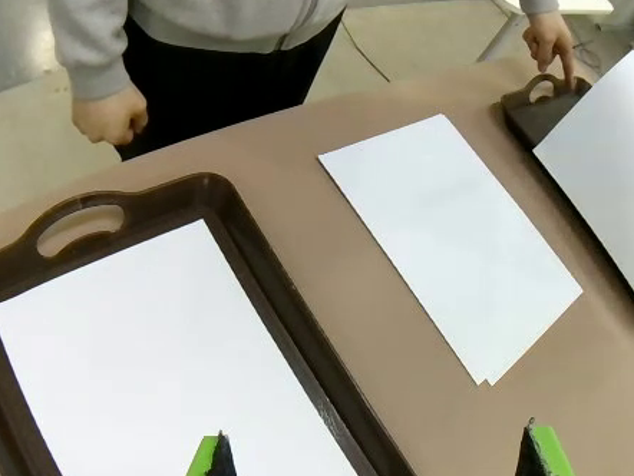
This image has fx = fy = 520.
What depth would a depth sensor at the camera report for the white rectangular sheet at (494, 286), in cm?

57.2 cm

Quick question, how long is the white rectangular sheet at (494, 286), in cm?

30.0 cm

